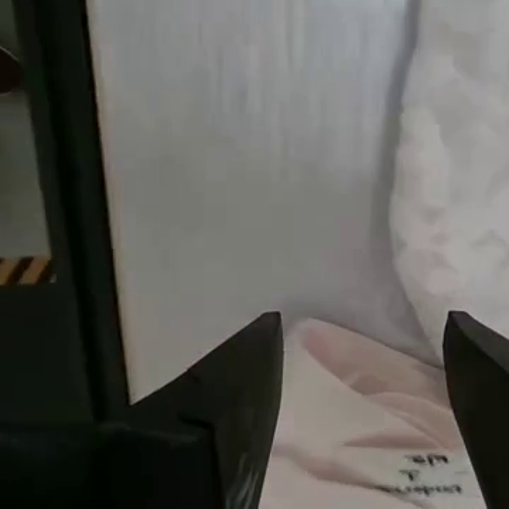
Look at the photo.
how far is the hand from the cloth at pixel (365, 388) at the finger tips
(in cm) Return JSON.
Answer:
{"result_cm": 5.8}
